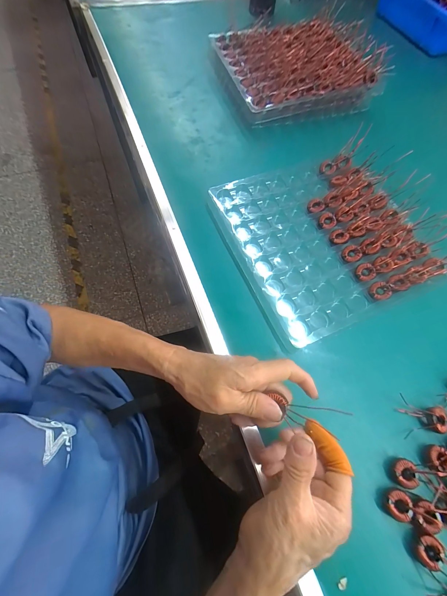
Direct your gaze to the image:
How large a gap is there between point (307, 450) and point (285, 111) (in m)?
0.58

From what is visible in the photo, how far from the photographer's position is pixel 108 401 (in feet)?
1.29

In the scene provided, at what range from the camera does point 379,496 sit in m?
0.27

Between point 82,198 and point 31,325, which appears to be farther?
point 82,198

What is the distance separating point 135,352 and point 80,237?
1.14 m

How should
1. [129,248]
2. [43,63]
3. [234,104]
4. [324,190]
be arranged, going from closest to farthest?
[324,190] < [234,104] < [129,248] < [43,63]

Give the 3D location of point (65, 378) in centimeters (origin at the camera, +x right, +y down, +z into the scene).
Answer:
(-26.4, 13.4, 41.7)

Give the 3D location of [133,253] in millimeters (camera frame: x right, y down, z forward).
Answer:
(-431, -214, 1197)

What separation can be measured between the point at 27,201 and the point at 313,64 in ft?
4.41

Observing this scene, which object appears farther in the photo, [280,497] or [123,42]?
[123,42]

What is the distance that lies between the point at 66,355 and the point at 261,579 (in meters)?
0.28

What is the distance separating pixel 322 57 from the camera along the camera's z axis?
0.51 m

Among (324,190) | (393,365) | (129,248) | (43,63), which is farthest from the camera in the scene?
(43,63)

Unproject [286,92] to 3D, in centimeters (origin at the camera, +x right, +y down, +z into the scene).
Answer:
(12.3, -40.1, 48.7)

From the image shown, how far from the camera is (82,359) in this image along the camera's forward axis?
30.5 centimetres

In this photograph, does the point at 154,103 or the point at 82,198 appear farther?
the point at 82,198

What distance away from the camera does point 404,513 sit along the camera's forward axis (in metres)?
0.26

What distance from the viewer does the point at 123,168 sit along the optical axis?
1411mm

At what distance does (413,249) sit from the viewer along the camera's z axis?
0.38 meters

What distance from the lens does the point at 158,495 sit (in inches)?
13.27

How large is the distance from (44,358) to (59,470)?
4.87 inches

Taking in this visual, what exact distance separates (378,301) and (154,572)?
1.553ft

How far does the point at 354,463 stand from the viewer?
0.28 m
